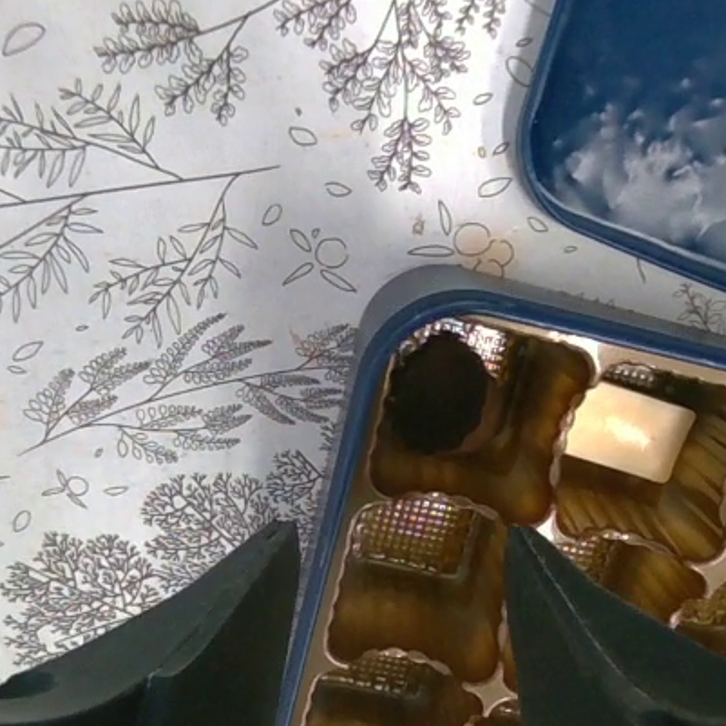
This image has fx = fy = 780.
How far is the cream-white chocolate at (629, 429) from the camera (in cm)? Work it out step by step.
Real size ≈ 2.0 cm
Opposite edges: (617, 469), (641, 395)
Size in the image = √((641 − 617)² + (469 − 395)²) = 78 px
Depth = focal length × real size ÷ size in the image = 780 × 2.0 ÷ 78 = 20.0 cm
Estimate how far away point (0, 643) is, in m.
0.232
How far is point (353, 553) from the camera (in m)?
0.221
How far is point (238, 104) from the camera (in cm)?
19.0
